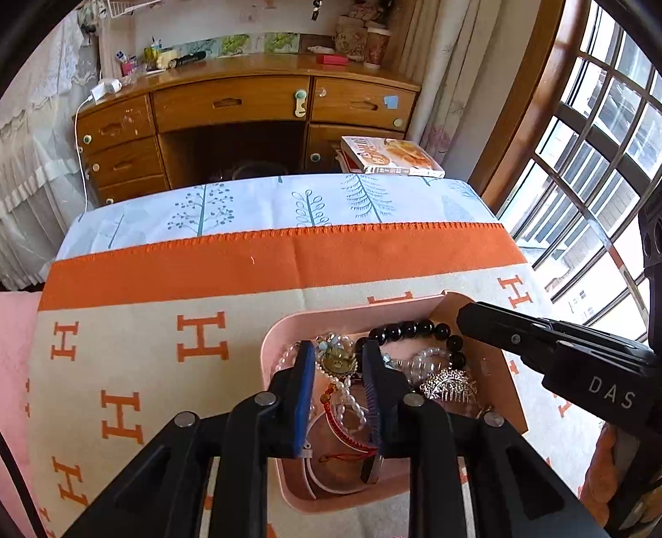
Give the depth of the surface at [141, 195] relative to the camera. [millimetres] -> About 797 millimetres from the camera.
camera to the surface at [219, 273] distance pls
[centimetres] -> Roughly 23.8 centimetres from the viewpoint.
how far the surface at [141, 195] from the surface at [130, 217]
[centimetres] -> Around 73.0 centimetres.
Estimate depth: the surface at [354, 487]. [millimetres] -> Depth: 135 millimetres.
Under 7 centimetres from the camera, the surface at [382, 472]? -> No.
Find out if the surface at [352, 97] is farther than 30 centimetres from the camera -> Yes.
